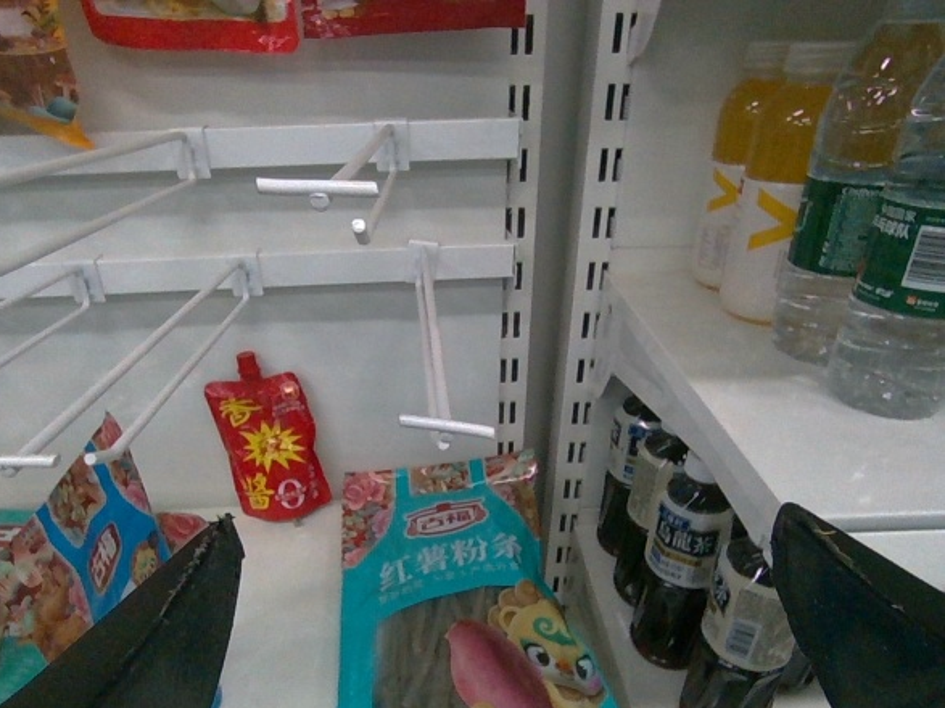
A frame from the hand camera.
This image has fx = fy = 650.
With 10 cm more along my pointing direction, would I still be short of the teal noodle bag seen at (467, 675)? yes
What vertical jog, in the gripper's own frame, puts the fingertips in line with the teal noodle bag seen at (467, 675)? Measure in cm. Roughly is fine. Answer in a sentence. Looking through the wrist camera, the vertical separation between the gripper's forward line and the teal noodle bag seen at (467, 675) is 31 cm down.
